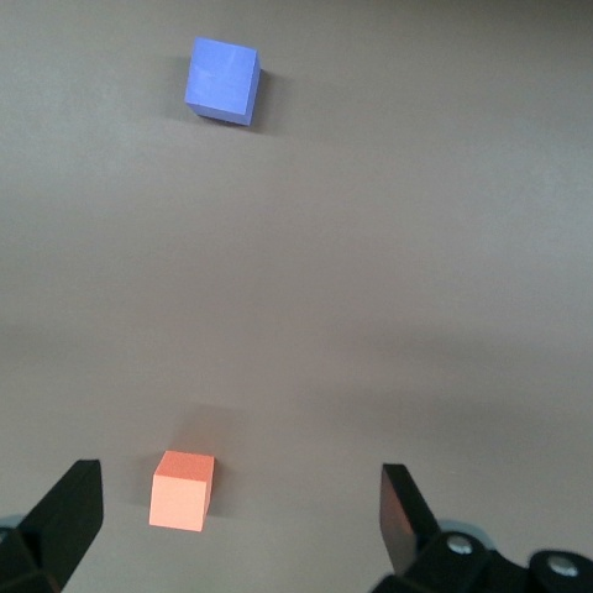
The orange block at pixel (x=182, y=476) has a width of 6 centimetres.
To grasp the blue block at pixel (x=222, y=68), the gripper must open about 6 centimetres.
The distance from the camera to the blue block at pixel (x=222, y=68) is 45 centimetres.
